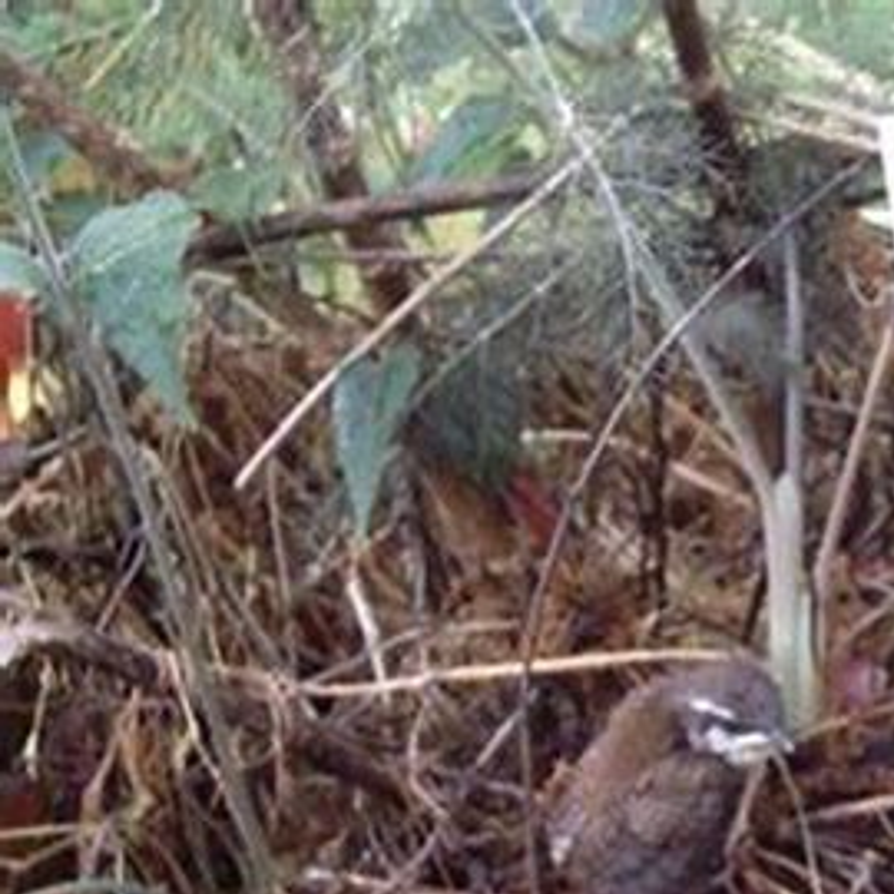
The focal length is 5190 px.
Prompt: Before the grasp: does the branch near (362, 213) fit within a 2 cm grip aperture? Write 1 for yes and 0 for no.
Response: 1

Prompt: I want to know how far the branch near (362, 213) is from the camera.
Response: 57.2 in.

